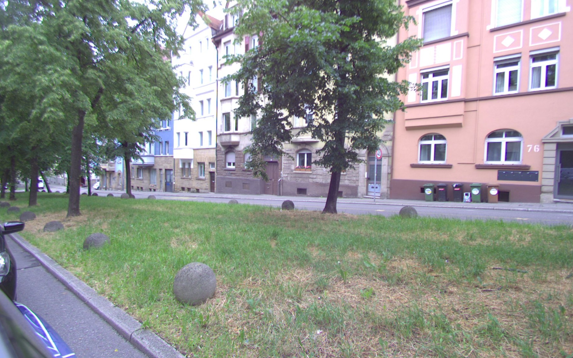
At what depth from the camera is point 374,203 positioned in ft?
53.5

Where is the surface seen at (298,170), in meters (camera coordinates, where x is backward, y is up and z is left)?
(-22.92, 0.60, -0.91)

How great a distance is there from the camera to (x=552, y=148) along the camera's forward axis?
13334 millimetres

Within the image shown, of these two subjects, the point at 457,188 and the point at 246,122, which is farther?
the point at 246,122

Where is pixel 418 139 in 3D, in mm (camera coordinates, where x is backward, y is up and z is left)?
(-17141, 2161, -7451)

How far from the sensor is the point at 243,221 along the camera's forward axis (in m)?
8.25

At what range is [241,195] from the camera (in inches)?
1074

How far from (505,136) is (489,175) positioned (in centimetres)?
194

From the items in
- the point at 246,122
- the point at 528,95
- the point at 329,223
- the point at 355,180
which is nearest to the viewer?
the point at 329,223

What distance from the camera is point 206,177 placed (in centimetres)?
3127

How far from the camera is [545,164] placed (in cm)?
1349

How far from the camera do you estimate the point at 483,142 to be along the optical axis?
1504 centimetres

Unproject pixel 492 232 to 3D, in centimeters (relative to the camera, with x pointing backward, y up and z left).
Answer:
(-559, -95, -380)

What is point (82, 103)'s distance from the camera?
317 inches

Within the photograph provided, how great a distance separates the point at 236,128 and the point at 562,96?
25.0 metres

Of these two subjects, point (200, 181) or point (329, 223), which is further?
point (200, 181)

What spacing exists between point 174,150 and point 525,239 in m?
33.1

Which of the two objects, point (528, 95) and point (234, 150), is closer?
point (528, 95)

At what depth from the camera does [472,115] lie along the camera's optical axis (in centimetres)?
1533

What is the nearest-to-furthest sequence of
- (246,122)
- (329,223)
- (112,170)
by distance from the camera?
(329,223) → (246,122) → (112,170)

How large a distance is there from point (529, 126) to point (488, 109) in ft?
6.07

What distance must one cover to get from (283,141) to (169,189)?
31622 mm

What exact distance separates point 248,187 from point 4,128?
651 inches
